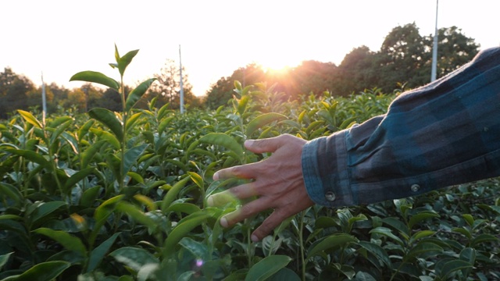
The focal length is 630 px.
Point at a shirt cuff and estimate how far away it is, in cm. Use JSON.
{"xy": [327, 171], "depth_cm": 110.6}
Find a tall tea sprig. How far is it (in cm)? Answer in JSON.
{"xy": [116, 118], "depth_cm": 104.2}
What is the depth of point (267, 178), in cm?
107.6
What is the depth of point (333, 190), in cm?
110.2
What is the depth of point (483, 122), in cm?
104.9
